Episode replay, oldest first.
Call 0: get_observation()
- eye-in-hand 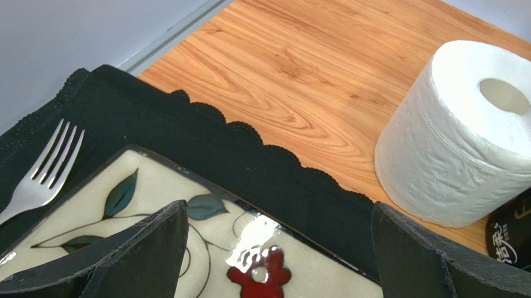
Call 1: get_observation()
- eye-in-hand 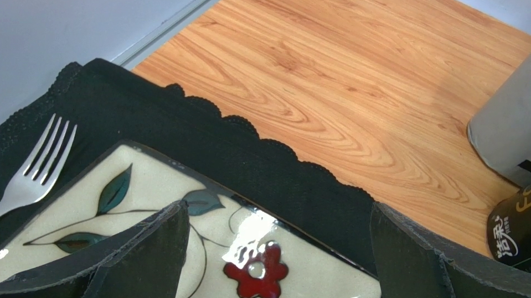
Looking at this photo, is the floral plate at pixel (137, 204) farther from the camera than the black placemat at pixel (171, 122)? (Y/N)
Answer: N
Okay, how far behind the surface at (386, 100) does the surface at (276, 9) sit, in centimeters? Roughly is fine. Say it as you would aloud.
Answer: six centimetres
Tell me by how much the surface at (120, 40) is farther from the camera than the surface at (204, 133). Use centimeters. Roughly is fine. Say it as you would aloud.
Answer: ten centimetres
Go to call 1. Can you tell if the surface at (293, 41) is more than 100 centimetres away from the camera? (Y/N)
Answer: N
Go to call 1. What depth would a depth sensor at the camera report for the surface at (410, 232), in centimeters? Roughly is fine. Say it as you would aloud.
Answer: ten centimetres
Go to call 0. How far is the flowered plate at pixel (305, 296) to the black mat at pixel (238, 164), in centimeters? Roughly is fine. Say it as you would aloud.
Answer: eleven centimetres
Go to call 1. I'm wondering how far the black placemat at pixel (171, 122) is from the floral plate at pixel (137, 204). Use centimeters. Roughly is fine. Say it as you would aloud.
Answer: eight centimetres
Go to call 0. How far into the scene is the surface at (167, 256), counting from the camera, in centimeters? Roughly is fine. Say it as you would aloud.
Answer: twelve centimetres
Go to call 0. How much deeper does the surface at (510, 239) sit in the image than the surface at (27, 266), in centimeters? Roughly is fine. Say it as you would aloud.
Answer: five centimetres
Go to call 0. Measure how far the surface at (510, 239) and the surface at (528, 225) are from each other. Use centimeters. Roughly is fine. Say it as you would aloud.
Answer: two centimetres
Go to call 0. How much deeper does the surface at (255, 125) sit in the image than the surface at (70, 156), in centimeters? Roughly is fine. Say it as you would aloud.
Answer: seven centimetres
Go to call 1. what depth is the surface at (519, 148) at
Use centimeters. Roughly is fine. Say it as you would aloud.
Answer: twenty-nine centimetres
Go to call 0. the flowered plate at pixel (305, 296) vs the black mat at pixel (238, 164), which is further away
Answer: the black mat
